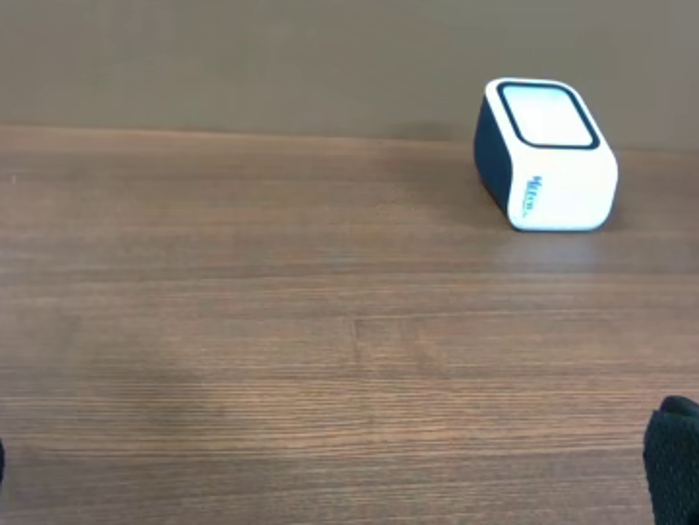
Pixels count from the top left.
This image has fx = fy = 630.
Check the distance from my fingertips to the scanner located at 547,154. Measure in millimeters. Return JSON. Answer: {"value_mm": 433}
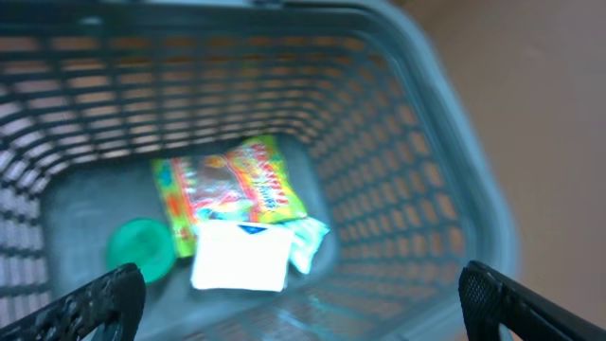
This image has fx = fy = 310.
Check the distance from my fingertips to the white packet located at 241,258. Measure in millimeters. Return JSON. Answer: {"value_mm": 303}
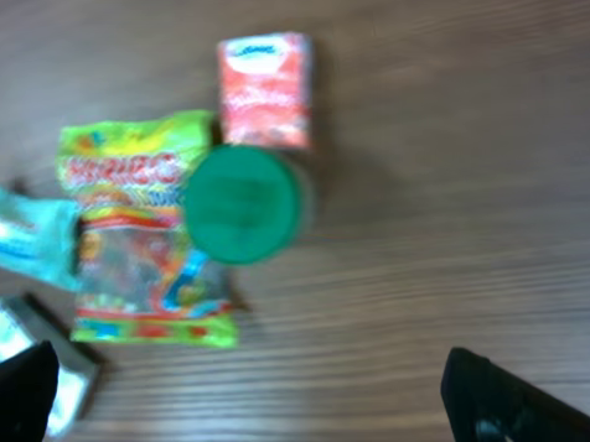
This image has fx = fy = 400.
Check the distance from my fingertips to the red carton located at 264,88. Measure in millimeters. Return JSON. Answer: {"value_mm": 202}
